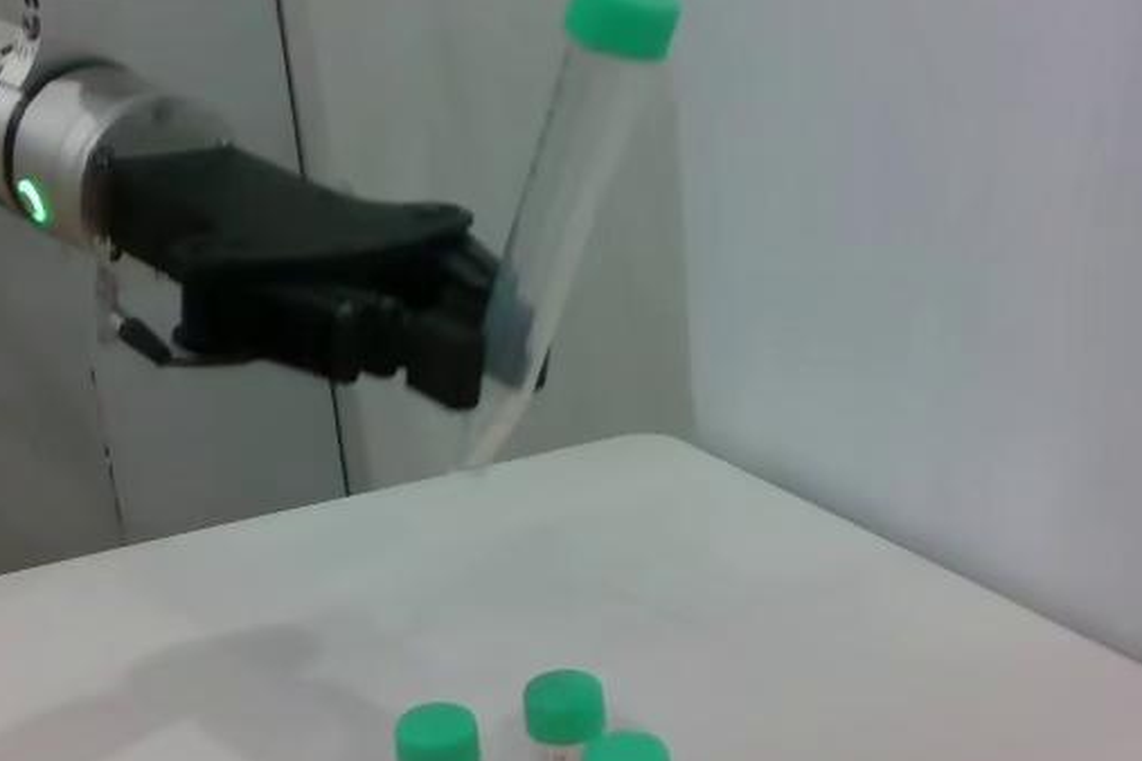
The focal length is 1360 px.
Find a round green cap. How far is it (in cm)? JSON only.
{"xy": [440, 748], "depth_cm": 32.7}
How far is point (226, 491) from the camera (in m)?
2.114
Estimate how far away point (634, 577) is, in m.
0.711
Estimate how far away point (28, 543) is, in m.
2.037
